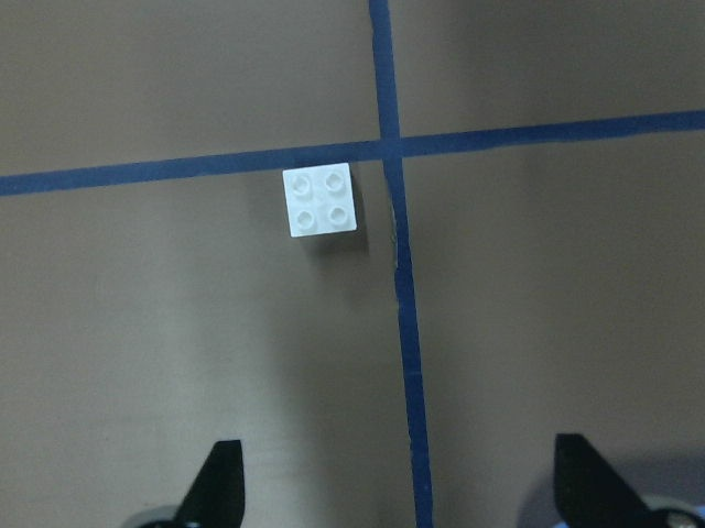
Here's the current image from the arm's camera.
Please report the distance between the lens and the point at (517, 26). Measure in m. 0.256 metres
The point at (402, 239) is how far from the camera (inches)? 10.6 inches
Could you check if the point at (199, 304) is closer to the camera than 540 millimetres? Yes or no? Yes
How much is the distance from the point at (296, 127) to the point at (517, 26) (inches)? 4.8 inches
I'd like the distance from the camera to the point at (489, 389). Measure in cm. 27.8 centimetres
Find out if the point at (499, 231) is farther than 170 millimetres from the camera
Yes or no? Yes
